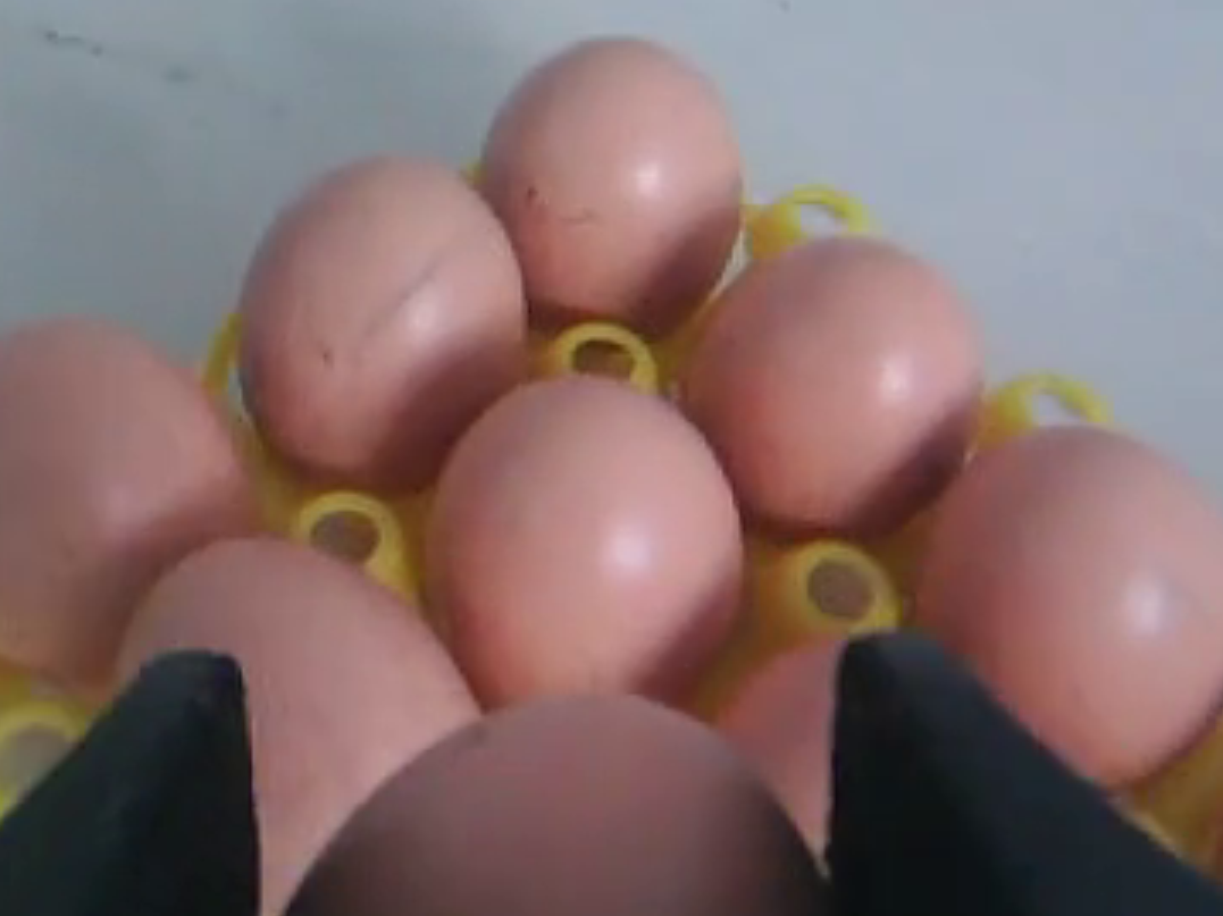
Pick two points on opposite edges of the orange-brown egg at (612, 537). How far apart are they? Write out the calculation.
Physical size ≈ 4.0 cm
Edge pixels: (429, 545), (738, 533)
Apparent size = √((738 - 429)² + (545 - 533)²) = 309 px
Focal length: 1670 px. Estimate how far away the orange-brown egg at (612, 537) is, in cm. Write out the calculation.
Depth = focal length · physical size / apparent size = 1670 · 4.0 / 309 = 21.6 cm
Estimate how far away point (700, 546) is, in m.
0.212
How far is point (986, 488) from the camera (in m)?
0.216
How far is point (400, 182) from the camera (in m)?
0.233
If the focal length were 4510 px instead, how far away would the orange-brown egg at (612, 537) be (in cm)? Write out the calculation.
Depth = focal length · physical size / apparent size = 4510 · 4.0 / 309 = 58.4 cm
